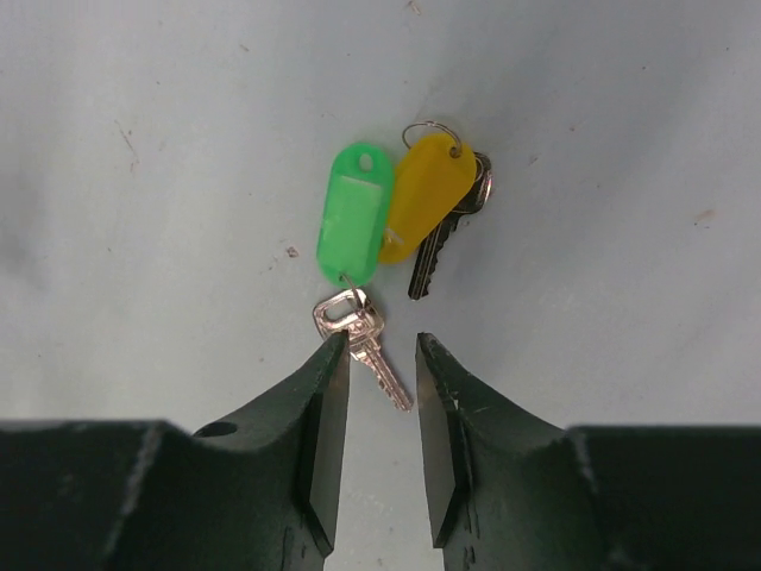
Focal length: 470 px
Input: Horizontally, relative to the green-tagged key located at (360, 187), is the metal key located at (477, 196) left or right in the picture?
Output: right
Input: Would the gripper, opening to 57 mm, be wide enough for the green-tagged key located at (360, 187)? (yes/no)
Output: yes
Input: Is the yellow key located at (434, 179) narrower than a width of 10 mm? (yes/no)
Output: no
